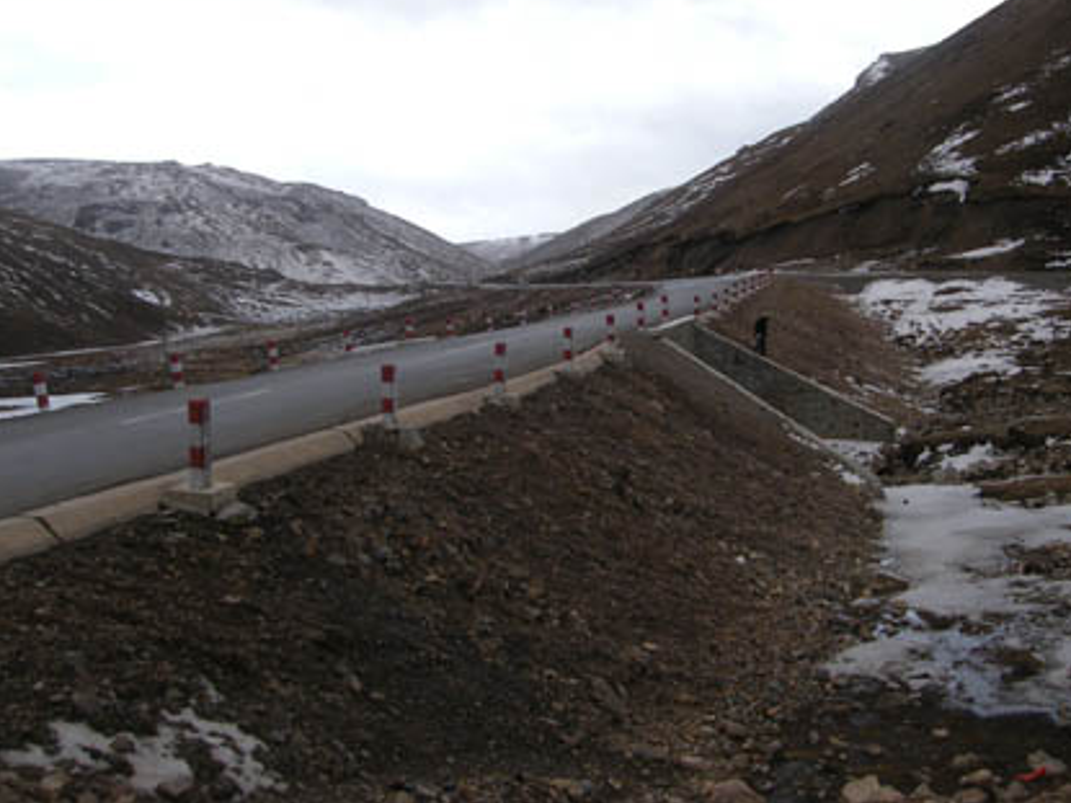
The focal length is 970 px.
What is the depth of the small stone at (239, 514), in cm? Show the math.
Endpoints: (215, 511), (259, 518)
True span ≈ 34.4 cm
Apparent span = √((259 - 215)² + (518 - 511)²) = 45 px
Distance = focal length · true span / apparent span = 970 · 34.4 / 45 = 741.5 cm
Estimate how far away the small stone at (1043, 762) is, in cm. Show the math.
Endpoints: (1026, 765), (1065, 765)
True span ≈ 25.5 cm
Apparent span = 1065 - 1026 = 39 px
Distance = focal length · true span / apparent span = 970 · 25.5 / 39 = 634.2 cm
